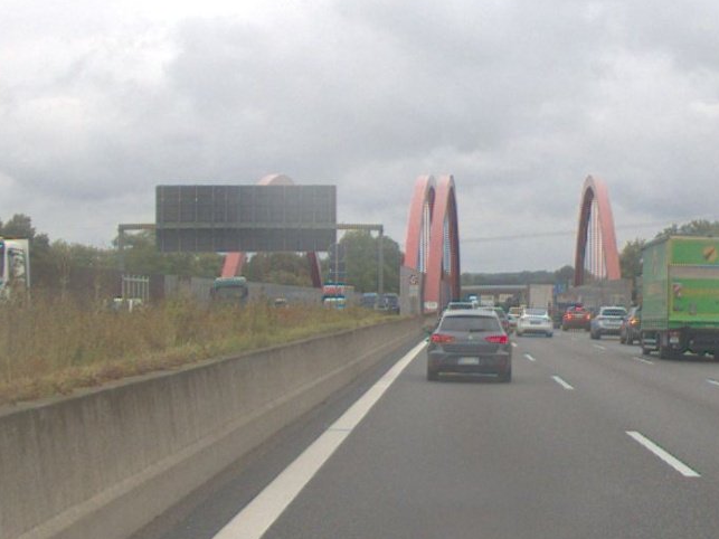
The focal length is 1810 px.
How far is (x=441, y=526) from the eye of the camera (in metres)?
12.7

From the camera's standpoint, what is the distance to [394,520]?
12.8 m

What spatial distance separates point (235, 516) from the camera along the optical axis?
43.0 ft

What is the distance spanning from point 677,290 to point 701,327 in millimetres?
1333

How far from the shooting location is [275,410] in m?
21.2

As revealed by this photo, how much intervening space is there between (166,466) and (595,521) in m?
3.20

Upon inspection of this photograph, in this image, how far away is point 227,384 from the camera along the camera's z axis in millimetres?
17624

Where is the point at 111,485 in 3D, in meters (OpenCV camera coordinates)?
(-1.55, 1.30, 11.44)

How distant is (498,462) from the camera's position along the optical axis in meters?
18.0

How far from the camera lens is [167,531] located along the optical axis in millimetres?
12291

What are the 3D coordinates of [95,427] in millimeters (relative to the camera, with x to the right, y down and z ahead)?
(-1606, 925, 11174)

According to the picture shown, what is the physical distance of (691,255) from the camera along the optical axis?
54.2 metres

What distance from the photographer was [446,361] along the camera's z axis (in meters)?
34.7

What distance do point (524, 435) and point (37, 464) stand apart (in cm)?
1280

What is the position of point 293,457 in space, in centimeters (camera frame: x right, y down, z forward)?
(-66, 180, 1818)
